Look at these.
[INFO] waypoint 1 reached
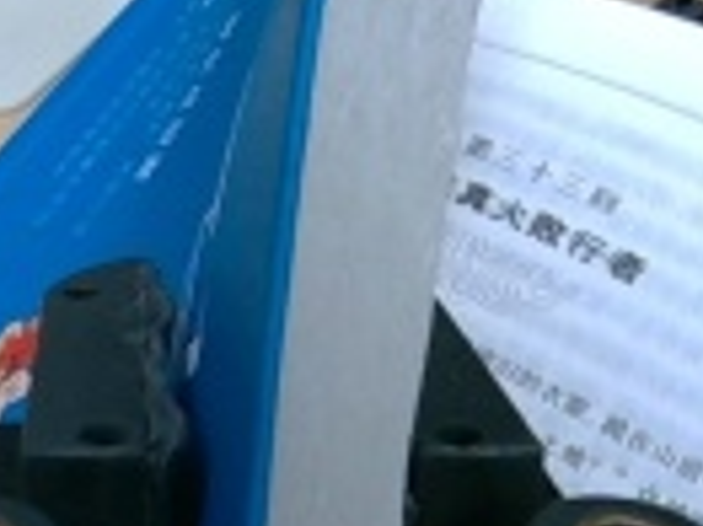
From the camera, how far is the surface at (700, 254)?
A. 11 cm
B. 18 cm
B

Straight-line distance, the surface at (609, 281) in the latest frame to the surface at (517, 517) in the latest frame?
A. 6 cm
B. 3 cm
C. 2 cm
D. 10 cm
D

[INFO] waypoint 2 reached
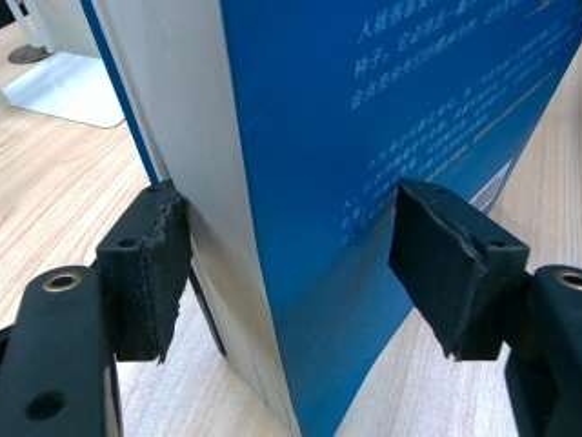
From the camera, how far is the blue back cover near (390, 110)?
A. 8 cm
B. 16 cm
A

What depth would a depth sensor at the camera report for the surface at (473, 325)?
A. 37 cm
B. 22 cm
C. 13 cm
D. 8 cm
D

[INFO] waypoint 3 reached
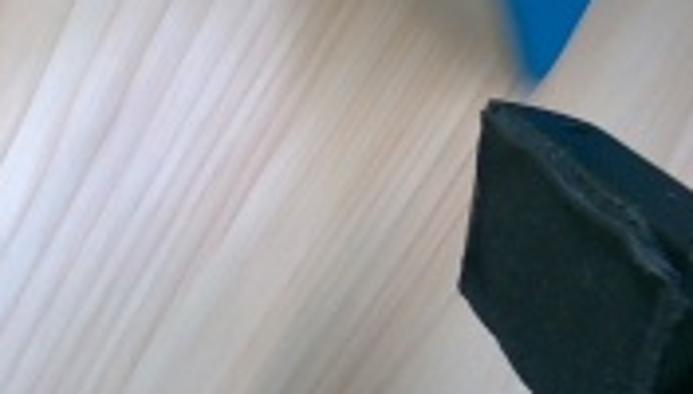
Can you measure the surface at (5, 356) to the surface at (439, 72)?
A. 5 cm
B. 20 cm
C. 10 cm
C

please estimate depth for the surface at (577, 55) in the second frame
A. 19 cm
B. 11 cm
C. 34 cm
C

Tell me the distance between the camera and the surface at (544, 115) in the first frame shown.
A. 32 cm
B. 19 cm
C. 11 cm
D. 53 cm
B

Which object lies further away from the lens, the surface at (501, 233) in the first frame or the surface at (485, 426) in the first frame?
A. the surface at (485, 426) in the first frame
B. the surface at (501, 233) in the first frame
B

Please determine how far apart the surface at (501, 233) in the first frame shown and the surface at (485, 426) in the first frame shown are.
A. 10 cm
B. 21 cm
A

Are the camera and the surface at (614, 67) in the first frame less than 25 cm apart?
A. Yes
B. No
A

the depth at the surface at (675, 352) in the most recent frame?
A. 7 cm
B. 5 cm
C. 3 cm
A

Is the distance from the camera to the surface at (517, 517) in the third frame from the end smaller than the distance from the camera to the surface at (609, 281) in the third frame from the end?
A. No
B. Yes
B

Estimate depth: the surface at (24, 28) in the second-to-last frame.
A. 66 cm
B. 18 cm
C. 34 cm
C

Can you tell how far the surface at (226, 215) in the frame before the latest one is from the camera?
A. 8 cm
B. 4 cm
A

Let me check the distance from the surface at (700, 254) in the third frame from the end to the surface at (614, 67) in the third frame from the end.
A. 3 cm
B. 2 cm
A

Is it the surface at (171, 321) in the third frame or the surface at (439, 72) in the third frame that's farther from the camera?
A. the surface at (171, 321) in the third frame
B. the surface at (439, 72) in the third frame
B

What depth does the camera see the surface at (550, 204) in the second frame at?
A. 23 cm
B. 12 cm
A

